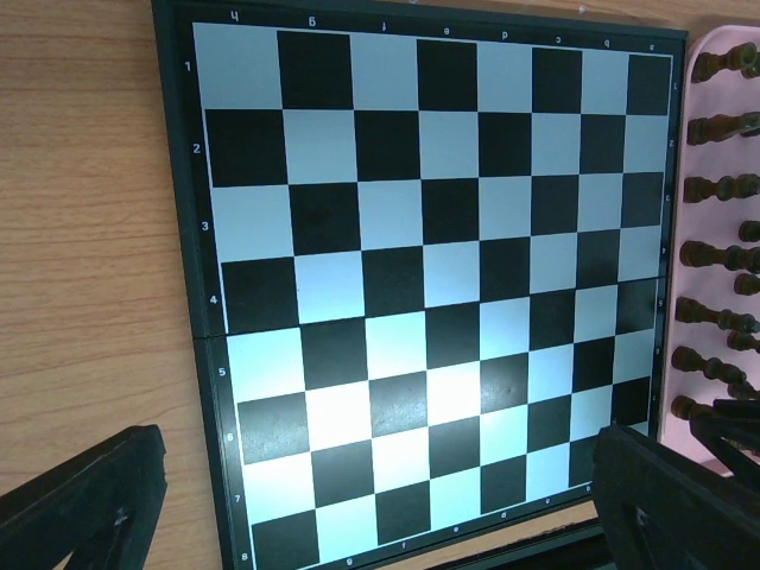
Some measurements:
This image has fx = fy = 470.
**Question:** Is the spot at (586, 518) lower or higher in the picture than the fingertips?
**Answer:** lower

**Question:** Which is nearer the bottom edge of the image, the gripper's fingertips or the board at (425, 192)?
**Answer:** the gripper's fingertips

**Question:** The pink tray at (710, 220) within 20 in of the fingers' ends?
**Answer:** yes

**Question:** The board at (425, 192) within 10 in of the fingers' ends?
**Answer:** yes

